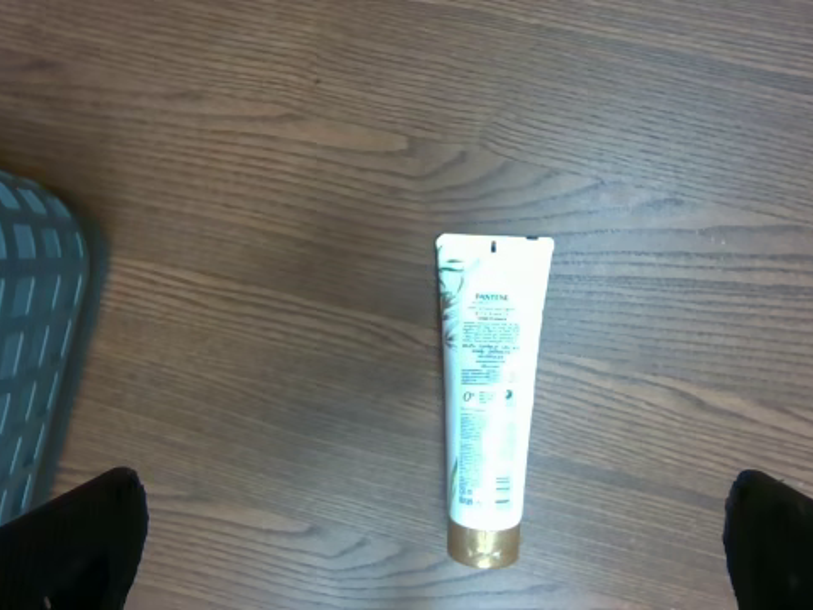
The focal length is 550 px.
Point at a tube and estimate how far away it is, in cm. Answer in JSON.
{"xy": [490, 268], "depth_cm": 36.5}
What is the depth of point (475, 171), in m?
0.37
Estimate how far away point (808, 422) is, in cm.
37.3
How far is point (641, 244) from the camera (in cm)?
36.9
